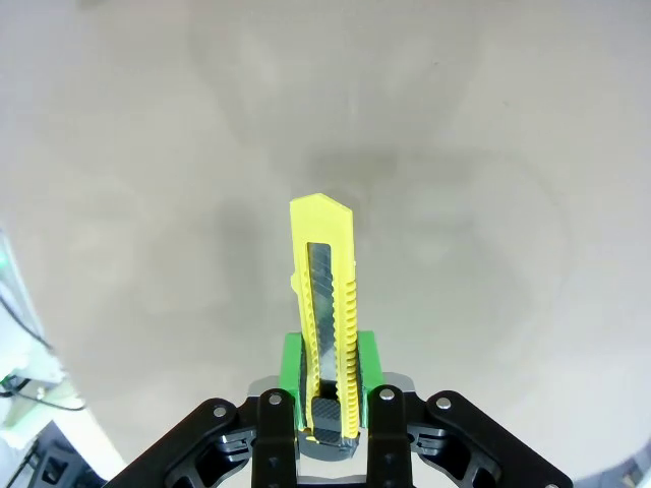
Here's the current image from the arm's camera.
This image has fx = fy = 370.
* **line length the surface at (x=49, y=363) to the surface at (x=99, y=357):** 30.4 cm
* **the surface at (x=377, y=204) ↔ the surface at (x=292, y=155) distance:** 4.8 cm
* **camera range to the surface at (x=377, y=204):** 18.0 cm
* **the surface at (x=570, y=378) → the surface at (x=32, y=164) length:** 40.4 cm
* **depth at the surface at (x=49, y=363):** 41.3 cm
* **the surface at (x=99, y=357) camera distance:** 23.5 cm
